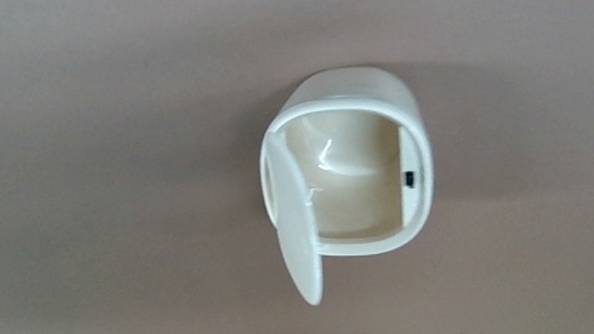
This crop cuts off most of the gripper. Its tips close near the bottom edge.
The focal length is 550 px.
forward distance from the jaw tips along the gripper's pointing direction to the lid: 27 centimeters.
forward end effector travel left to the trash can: 41 centimeters.
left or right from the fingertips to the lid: Left.
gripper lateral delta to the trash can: Right: 2 centimeters.
